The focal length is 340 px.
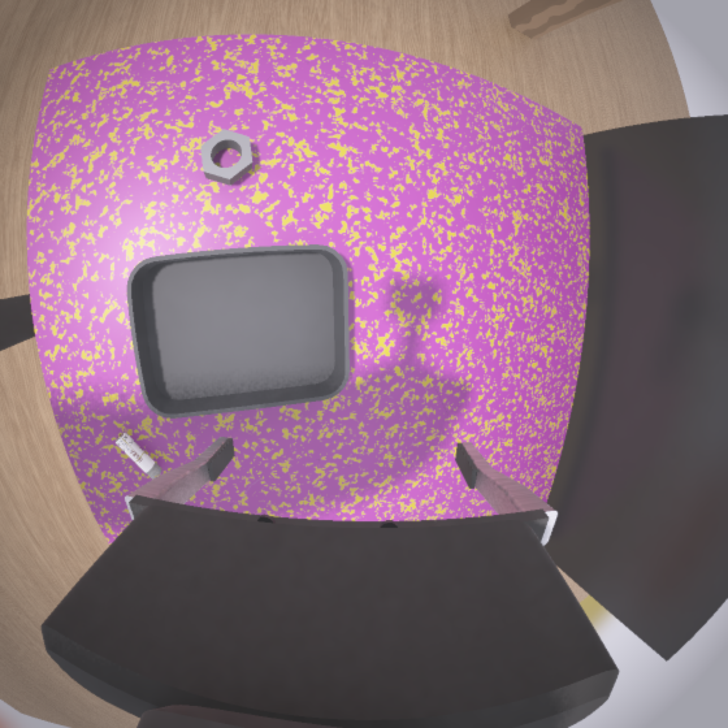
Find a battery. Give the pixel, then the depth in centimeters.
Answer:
[138,455], 24.6 centimeters

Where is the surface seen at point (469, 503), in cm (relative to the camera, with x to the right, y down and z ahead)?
(14.9, 19.6, 42.8)

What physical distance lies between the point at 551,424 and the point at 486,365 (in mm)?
188

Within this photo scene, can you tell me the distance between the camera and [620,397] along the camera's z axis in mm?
415

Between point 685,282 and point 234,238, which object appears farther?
point 685,282

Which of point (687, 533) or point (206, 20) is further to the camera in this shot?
point (206, 20)

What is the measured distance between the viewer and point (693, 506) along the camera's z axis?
27.8cm

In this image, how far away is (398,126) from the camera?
0.26 meters

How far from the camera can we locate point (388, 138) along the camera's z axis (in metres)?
0.26

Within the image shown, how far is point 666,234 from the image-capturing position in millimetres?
301

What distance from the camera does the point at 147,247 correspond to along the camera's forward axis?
220 mm

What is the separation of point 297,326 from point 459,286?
16.9 cm

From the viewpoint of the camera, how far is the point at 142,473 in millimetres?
263

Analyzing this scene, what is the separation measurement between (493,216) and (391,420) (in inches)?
9.67

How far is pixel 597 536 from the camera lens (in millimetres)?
446

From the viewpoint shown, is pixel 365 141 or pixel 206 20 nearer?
pixel 365 141

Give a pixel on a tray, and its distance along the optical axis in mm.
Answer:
(239, 328), 263 mm

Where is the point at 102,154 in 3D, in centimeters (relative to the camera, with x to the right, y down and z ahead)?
(-21.8, -17.5, 18.0)

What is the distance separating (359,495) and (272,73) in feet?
1.42

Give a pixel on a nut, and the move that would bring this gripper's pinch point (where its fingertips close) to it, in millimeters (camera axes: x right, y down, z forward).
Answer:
[224,143], offset (-100, -214, 55)
